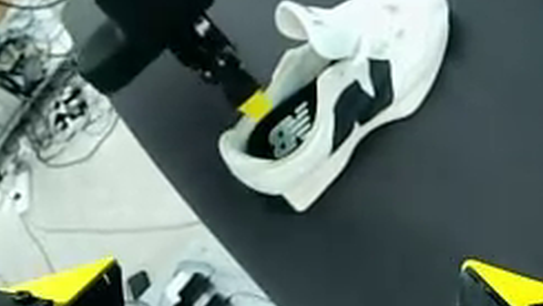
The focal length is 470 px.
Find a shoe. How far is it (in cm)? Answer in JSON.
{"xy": [335, 80], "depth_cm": 42.1}
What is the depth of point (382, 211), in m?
0.460
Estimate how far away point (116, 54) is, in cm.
31.4
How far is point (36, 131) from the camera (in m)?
1.893
